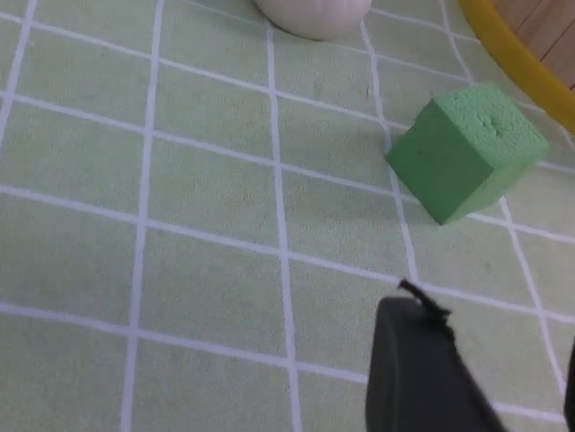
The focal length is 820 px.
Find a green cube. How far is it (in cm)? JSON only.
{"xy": [471, 144], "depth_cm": 28.0}
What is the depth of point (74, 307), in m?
0.225
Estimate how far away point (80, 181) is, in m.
0.256
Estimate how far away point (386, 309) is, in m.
0.110
